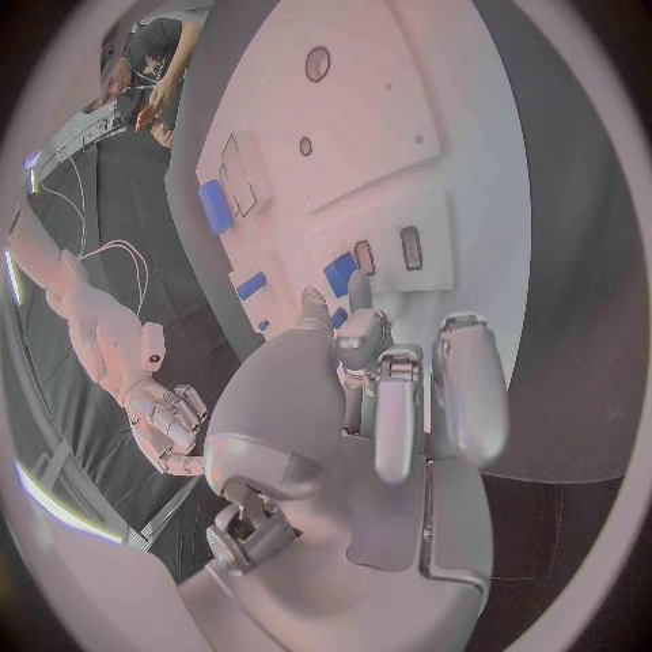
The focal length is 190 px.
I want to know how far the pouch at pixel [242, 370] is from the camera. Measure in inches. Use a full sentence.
The camera can't see the pouch from here.
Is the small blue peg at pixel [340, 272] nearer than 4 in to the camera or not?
no
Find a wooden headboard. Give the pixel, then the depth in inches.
There isn't a wooden headboard in this view.
